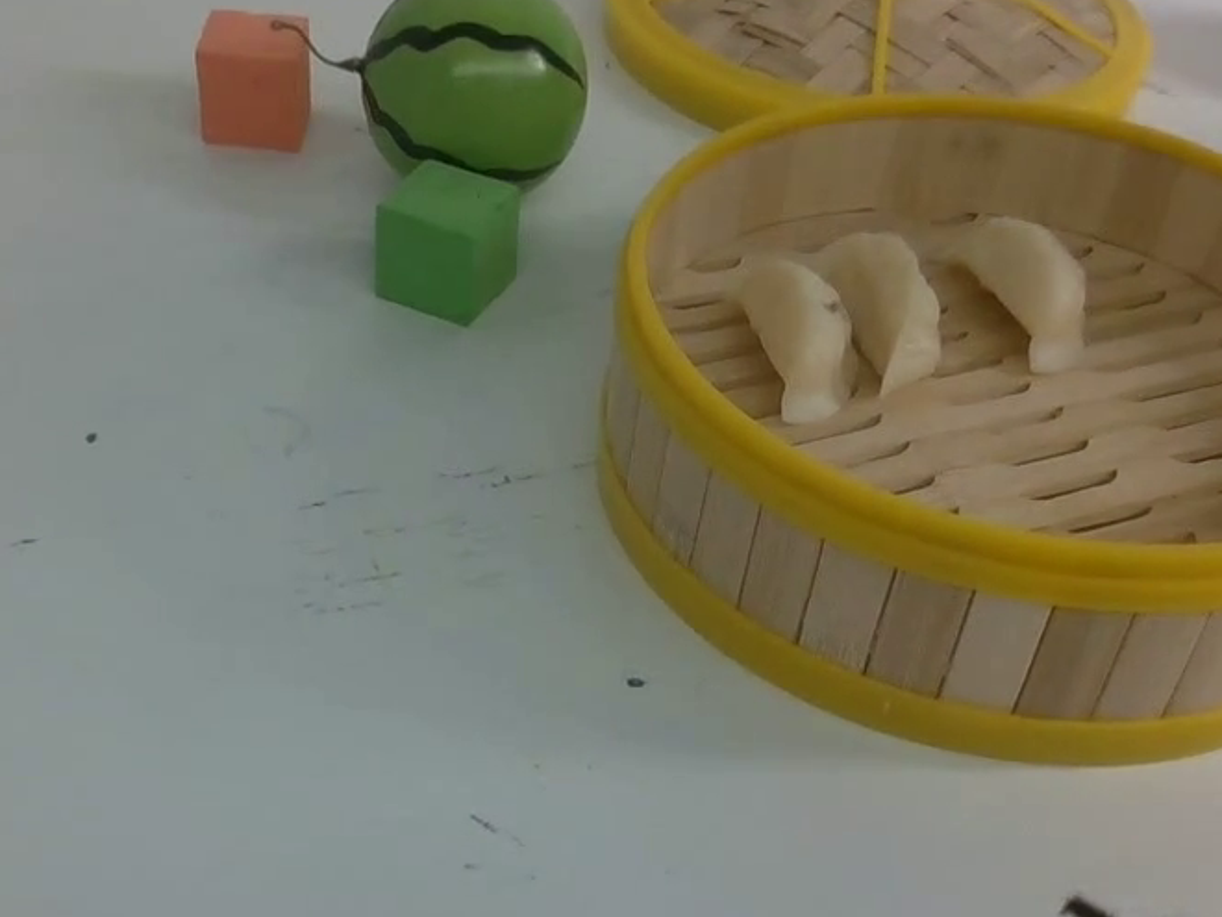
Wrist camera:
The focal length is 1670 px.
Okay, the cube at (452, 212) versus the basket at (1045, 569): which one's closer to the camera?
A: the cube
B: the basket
B
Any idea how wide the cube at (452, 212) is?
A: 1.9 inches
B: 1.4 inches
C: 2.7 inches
A
